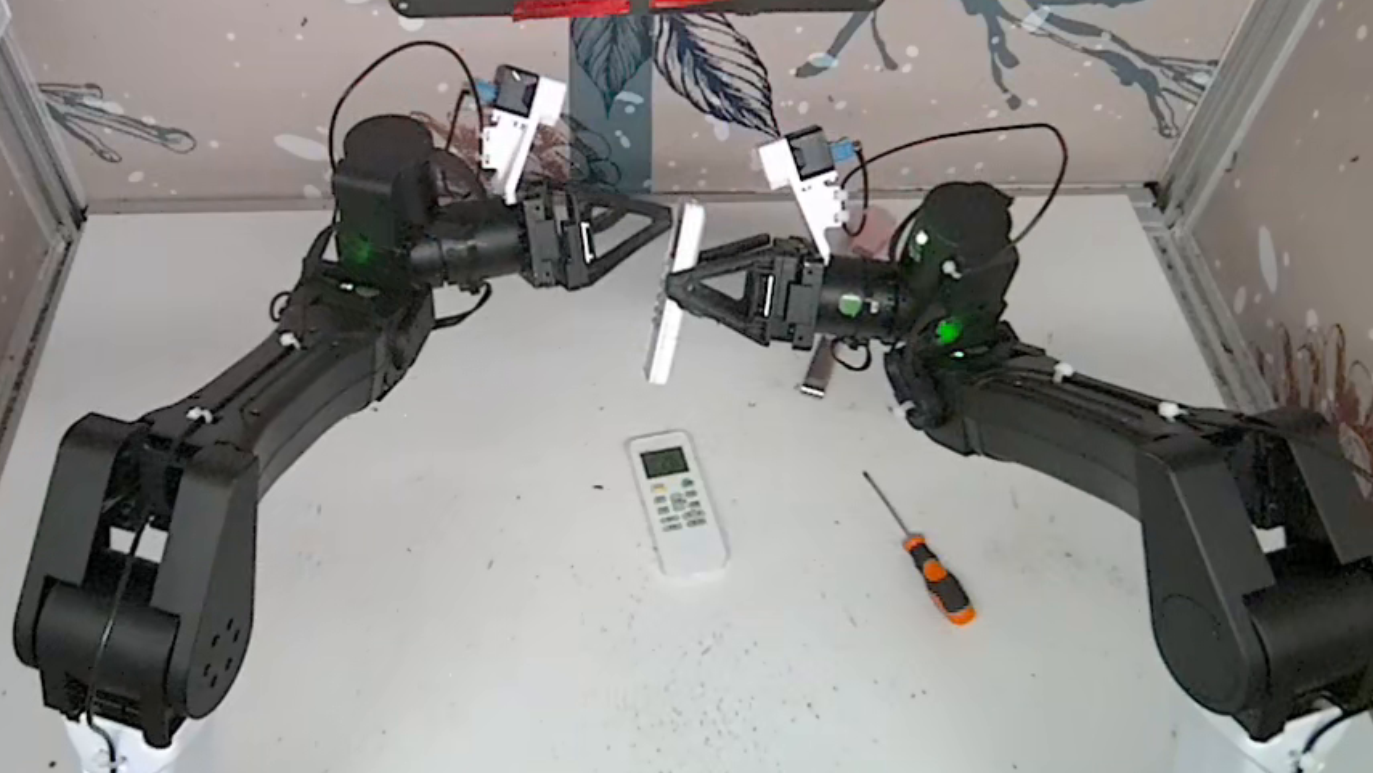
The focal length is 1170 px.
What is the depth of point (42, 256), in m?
1.26
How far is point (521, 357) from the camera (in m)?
0.82
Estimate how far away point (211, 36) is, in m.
1.13
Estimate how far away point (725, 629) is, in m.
0.93
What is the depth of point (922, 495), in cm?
100.6
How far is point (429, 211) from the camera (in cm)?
76.3
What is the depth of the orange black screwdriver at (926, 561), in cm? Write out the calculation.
Actual size ≈ 12.6 cm
Opposite edges: (884, 495), (967, 627)
Apparent size = √((967 - 884)² + (627 - 495)²) = 156 px
Depth = focal length × actual size / apparent size = 1170 × 12.6 / 156 = 94.5 cm
